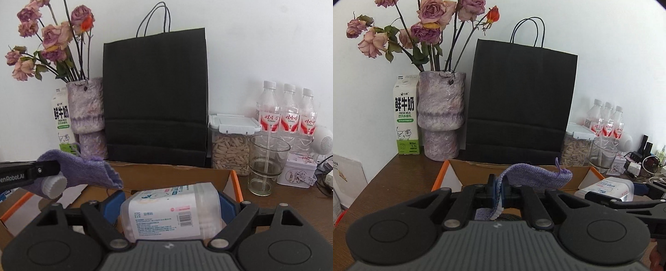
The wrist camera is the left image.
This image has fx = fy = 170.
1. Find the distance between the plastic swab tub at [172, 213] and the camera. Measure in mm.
101 millimeters
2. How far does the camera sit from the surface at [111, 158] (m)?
0.447 meters
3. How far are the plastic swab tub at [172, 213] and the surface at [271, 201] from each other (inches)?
11.1 inches
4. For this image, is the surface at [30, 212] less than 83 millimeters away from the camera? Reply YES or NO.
NO
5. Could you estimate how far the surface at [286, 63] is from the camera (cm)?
35.3 centimeters
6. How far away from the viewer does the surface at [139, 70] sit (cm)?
36.4 centimeters
